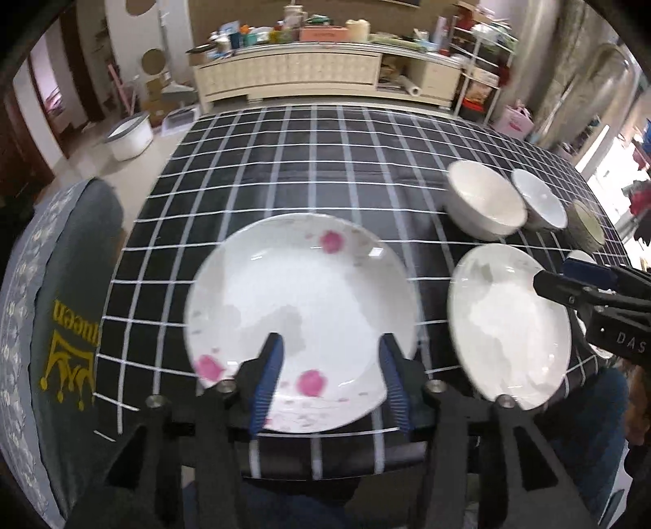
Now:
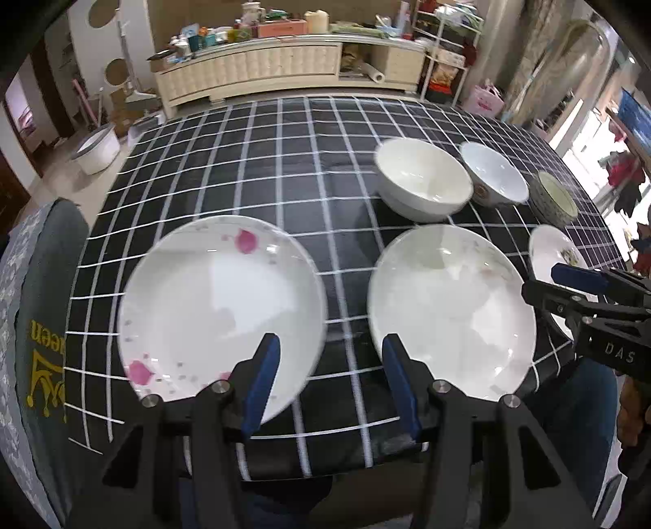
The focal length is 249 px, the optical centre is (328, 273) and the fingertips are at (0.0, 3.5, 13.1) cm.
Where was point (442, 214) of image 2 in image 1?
[500, 234]
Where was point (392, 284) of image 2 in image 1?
[466, 295]
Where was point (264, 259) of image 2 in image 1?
[348, 260]
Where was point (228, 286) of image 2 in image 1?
[309, 284]
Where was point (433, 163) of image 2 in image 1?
[493, 187]
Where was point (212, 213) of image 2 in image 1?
[286, 209]
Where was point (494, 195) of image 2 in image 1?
[540, 221]
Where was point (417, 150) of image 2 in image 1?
[481, 174]
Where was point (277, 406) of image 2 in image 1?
[358, 409]
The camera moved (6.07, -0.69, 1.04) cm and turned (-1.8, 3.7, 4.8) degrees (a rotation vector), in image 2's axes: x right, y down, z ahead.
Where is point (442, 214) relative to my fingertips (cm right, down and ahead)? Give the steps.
Match in image 1: (500, 234)
Lens distortion: too large to triangulate
Depth by eye ≈ 22.4 cm
Right of the camera ≈ 11.3 cm
Down from the camera ≈ -5.9 cm
Offset = (right, down, depth) − fingertips = (11.3, -5.9, 22.4) − (0.0, 3.5, 13.1) = (11.3, -9.4, 9.3) cm
Between the fingers? no
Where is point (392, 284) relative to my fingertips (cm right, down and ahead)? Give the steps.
Match in image 1: (466, 295)
Lens distortion: too large to triangulate
Depth by eye ≈ 20.7 cm
Right of the camera = (x − centre x) × depth ÷ focal length = (392 − 328) × 20.7 ÷ 249 = 5.3 cm
Down from the camera = (y − centre y) × depth ÷ focal length = (284 − 273) × 20.7 ÷ 249 = 0.9 cm
Offset = (right, down, depth) − fingertips = (5.3, 0.9, 20.7) − (0.0, 3.5, 13.1) = (5.3, -2.6, 7.6) cm
Between the fingers? no
